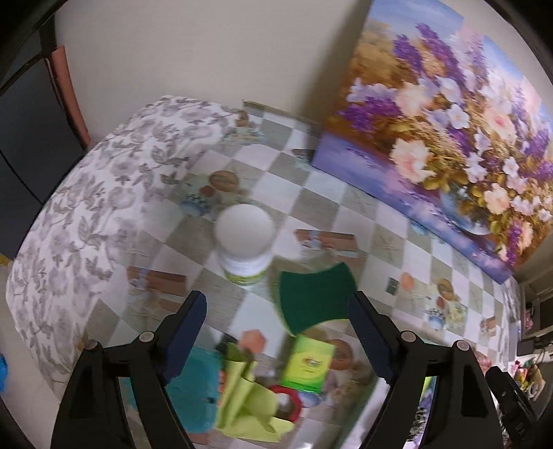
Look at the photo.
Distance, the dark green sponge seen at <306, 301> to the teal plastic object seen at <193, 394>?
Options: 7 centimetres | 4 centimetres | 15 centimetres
15 centimetres
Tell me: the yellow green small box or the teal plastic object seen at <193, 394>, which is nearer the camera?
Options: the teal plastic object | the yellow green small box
the teal plastic object
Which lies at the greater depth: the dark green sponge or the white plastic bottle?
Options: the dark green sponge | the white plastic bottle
the dark green sponge
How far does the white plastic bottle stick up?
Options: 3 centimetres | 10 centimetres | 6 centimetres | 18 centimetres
10 centimetres
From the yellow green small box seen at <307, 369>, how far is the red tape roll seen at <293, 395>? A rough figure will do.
4 centimetres.
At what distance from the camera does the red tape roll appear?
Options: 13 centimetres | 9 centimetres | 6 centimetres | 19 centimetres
19 centimetres
